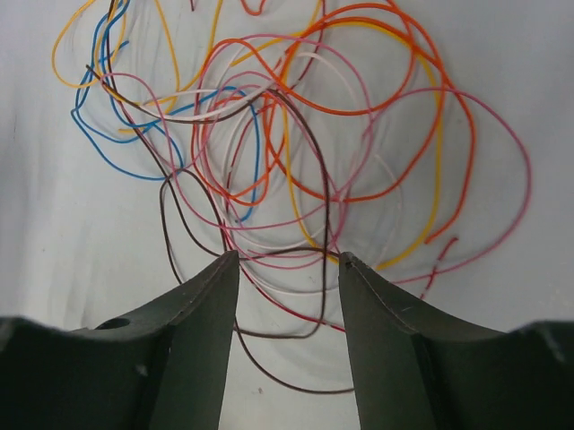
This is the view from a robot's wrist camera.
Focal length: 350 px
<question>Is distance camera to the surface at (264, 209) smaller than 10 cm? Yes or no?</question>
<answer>No.</answer>
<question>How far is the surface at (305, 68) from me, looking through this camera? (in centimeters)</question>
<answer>It's 19.2 cm away.</answer>
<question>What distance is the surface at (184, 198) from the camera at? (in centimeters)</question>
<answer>The camera is 24.4 cm from the surface at (184, 198).</answer>
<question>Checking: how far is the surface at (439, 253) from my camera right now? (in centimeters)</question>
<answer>About 16.9 cm.</answer>
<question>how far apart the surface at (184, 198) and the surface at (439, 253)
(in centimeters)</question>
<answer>Around 16.6 cm.</answer>
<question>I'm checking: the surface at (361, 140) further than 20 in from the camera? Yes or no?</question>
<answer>No.</answer>
